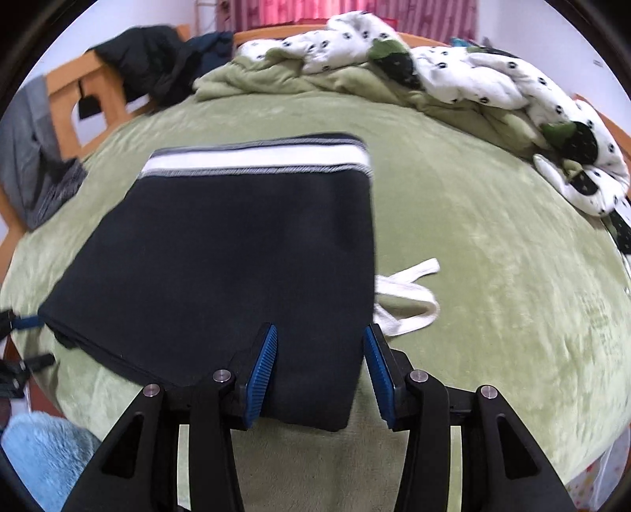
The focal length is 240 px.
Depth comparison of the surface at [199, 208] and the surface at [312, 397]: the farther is the surface at [199, 208].
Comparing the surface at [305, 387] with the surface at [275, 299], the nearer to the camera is the surface at [305, 387].
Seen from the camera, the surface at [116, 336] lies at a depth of 0.120 m.
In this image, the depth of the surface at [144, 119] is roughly 0.583 m.
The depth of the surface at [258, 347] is 0.092 m.
